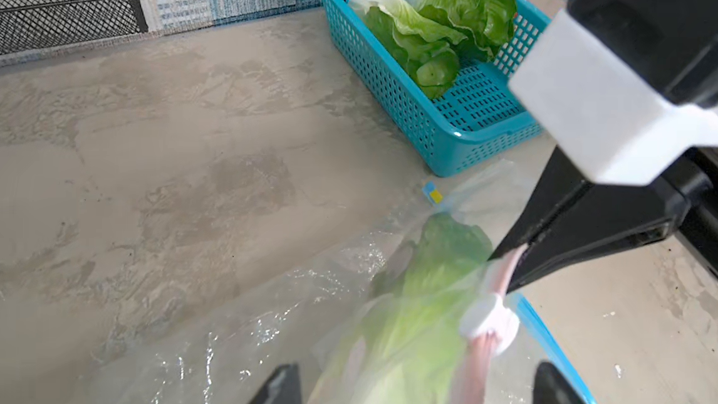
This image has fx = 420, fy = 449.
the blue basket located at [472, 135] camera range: 0.391 meters
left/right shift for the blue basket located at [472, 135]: right by 0.051 meters
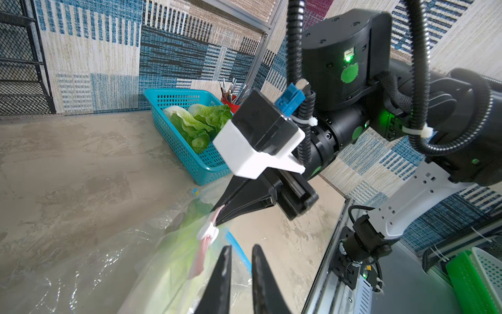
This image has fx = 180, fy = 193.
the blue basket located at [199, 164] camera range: 0.415 meters
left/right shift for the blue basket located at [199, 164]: left by 0.102 meters
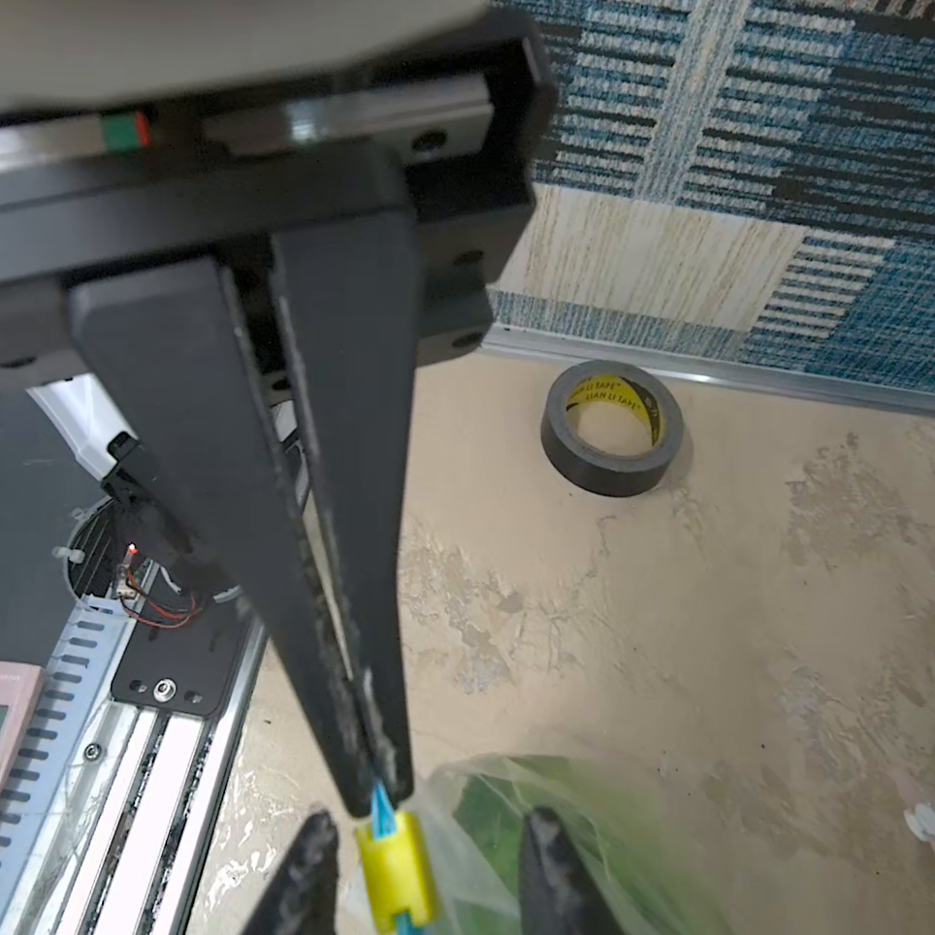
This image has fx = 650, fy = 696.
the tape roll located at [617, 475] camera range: 0.488 meters
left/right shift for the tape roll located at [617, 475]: right by 0.136 meters
